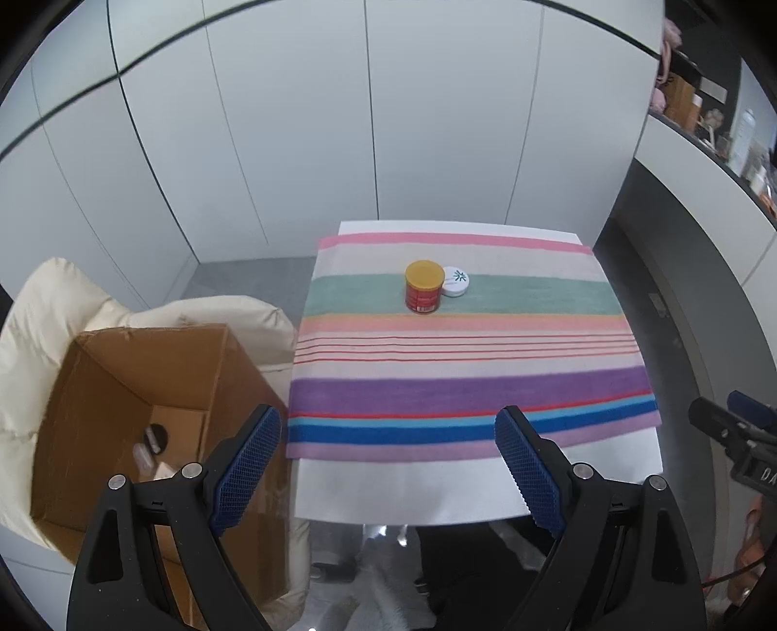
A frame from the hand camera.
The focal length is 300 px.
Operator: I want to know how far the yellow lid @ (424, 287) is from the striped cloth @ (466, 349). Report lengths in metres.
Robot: 0.105 metres.
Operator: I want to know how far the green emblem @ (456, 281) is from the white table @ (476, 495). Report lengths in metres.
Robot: 0.312 metres.
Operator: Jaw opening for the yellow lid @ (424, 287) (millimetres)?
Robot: 55 millimetres.
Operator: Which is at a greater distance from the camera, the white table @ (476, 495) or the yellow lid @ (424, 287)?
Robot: The yellow lid.
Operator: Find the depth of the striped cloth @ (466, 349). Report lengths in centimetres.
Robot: 40.7 centimetres.
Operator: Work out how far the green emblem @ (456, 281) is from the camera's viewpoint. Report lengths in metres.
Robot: 0.458 metres.
